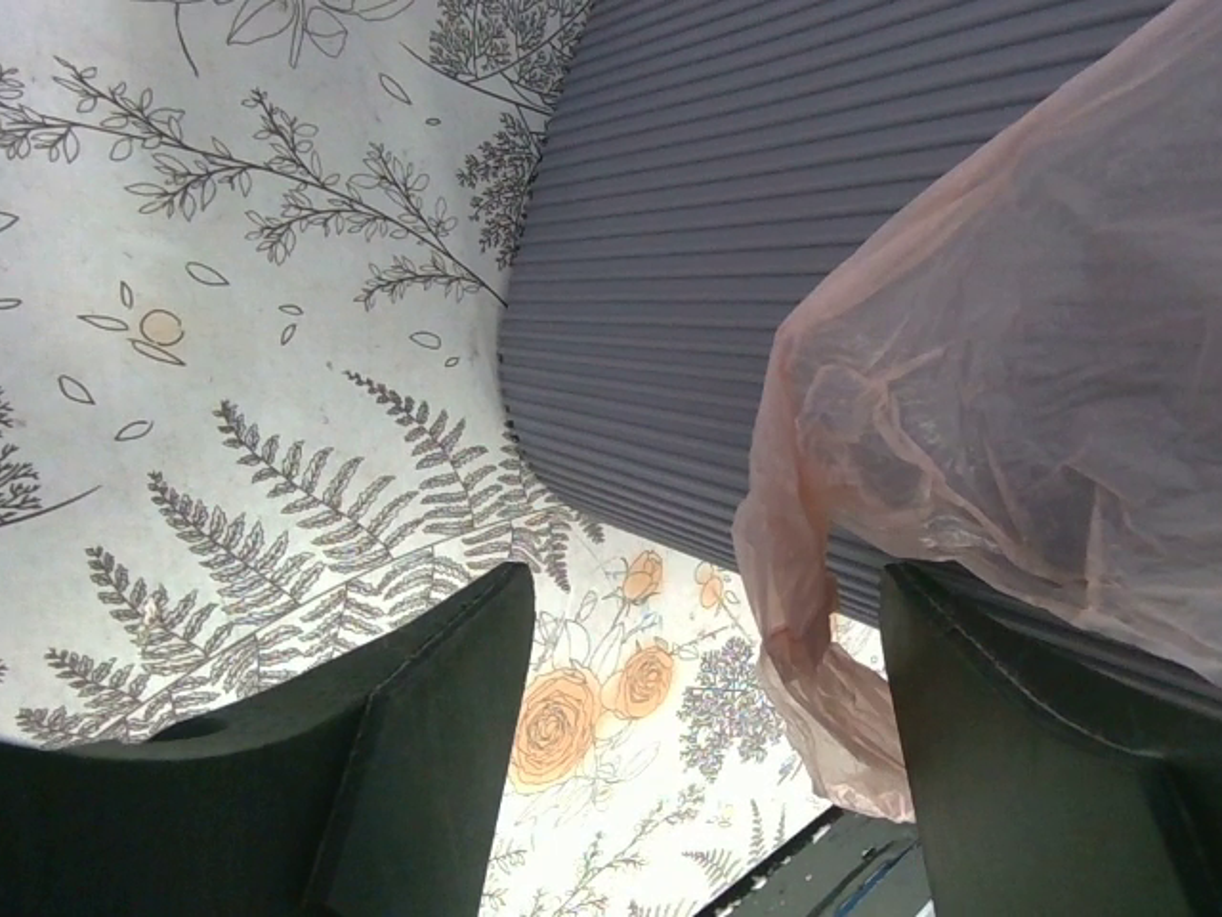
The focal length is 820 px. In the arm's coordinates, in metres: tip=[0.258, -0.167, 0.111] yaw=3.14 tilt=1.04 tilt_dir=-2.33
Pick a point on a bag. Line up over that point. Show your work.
Bag: at (1148, 386)
Going straight down, the gripper lands at: (710, 570)
Offset right in the picture: about 0.003 m
Offset up in the picture: about 0.038 m
Picture right, in the arm's axes = (cos(yaw), sin(yaw)) = (cos(3.14), sin(3.14)) = (-1.000, 0.002)
Picture up, in the arm's axes = (-sin(yaw), cos(yaw)) = (-0.002, -1.000)
Move = offset right * picture right + offset up * picture up = 0.003 * (-1.000, 0.002) + 0.038 * (-0.002, -1.000) = (-0.003, -0.038) m
Target = tip + move = (0.258, -0.167) + (-0.003, -0.038) = (0.255, -0.205) m
Length of the move = sqrt((-0.003)^2 + (-0.038)^2) = 0.038 m
Lined up before the move (within 0.02 m)? 0.038 >= 0.02, so no
